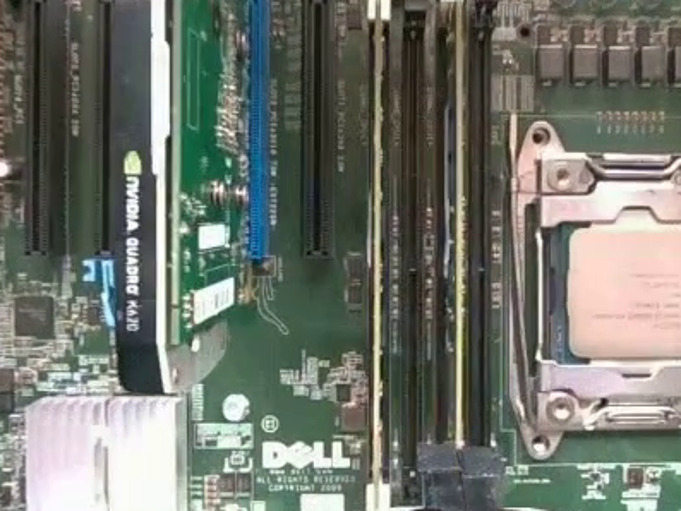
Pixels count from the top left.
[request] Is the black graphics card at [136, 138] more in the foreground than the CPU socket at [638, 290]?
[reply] yep
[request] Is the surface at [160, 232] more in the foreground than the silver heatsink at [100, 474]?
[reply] yep
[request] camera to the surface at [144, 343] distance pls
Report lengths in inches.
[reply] It's 5.7 inches away.
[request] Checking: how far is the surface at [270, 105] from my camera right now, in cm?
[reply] The depth is 20.8 centimeters.
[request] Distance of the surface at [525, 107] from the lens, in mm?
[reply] 202 millimeters, roughly.
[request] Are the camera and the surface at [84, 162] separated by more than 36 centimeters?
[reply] nope
